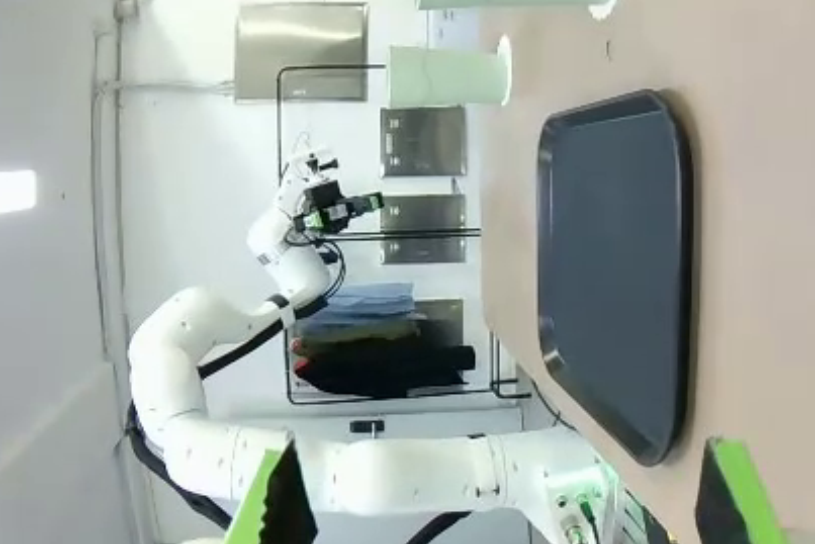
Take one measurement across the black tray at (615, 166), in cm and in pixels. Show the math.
True span: about 26.4 cm
Opposite edges: (617, 98), (617, 439)
Span in pixels = 439 - 98 = 341 px
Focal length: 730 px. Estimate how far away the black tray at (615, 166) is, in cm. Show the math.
Depth = focal length * true span / span in pixels = 730 * 26.4 / 341 = 56.5 cm
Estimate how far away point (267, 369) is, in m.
4.35
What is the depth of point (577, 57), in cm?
66.2
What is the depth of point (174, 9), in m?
4.09
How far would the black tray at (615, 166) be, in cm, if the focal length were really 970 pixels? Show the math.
Depth = focal length * true span / span in pixels = 970 * 26.4 / 341 = 75.1 cm
